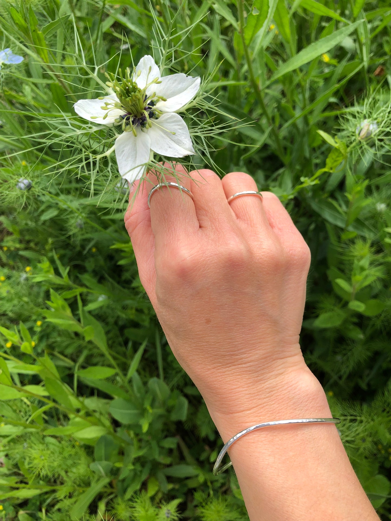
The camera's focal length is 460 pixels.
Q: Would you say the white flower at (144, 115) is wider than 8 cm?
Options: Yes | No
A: No
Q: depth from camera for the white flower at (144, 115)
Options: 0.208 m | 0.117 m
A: 0.208 m
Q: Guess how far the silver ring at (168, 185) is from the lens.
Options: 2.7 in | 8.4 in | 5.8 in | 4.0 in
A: 8.4 in
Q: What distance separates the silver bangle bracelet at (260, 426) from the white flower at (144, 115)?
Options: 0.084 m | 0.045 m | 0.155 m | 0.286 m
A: 0.155 m
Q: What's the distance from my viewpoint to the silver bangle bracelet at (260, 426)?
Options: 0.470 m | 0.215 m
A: 0.215 m
